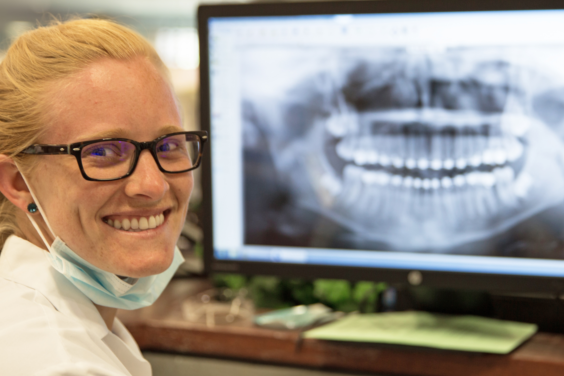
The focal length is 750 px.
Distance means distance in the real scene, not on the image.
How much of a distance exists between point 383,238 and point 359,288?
0.62 ft

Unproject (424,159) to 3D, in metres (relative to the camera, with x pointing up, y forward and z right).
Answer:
(0.04, 1.09, 0.21)

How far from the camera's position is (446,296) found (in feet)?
3.87

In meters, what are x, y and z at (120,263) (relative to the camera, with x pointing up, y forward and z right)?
(-0.08, 0.81, -0.17)

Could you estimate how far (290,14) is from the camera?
44.3 inches

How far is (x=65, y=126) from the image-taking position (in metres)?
0.77

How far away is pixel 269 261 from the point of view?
1.18m

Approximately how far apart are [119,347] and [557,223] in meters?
0.60

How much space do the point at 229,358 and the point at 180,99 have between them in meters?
0.63

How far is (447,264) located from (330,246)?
0.18m

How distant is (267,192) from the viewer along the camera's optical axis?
118cm

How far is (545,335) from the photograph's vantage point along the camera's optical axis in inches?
43.6

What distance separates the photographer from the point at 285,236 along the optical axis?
46.2 inches

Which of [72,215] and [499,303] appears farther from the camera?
[499,303]

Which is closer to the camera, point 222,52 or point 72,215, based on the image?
point 72,215

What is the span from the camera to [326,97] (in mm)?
1130

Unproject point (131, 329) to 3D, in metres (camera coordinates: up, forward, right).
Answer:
(-0.22, 1.21, -0.23)

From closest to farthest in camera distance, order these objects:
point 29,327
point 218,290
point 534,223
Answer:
1. point 29,327
2. point 534,223
3. point 218,290

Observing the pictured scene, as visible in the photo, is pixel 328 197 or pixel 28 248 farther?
pixel 328 197

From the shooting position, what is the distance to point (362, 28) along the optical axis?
1.10 metres

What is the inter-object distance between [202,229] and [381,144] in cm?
32

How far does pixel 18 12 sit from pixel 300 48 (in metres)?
2.56

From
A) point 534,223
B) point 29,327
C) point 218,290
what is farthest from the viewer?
point 218,290
